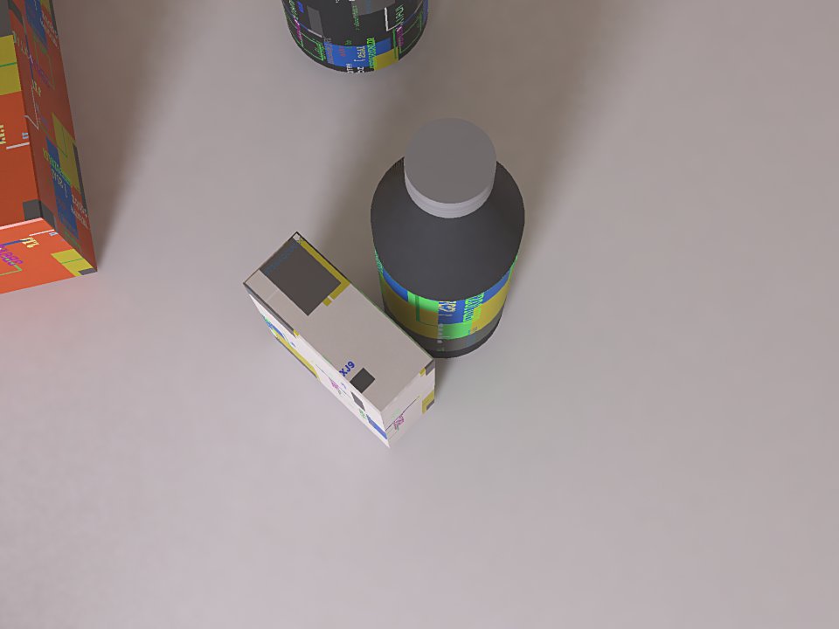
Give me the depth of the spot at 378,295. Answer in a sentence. From where the picture was taken, the spot at 378,295 is about 0.493 metres away.
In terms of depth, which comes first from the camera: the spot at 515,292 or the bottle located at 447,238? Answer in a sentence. Of the spot at 515,292 and the bottle located at 447,238, the lower depth value goes to the bottle located at 447,238.
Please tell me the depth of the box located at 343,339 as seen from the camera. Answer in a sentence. Measured from the camera, the box located at 343,339 is 0.392 metres away.
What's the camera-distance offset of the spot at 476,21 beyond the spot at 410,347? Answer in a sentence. From the camera, the spot at 476,21 is more distant than the spot at 410,347 by 0.140 metres.
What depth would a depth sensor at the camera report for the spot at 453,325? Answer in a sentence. The estimated depth of the spot at 453,325 from the camera is 0.425 metres.
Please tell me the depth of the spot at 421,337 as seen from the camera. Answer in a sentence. Seen from the camera, the spot at 421,337 lies at a depth of 0.453 metres.
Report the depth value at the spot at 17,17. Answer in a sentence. From the lens, the spot at 17,17 is about 0.460 metres away.
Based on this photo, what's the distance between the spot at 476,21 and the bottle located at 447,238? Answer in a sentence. The estimated distance from the bottle located at 447,238 to the spot at 476,21 is 0.217 metres.
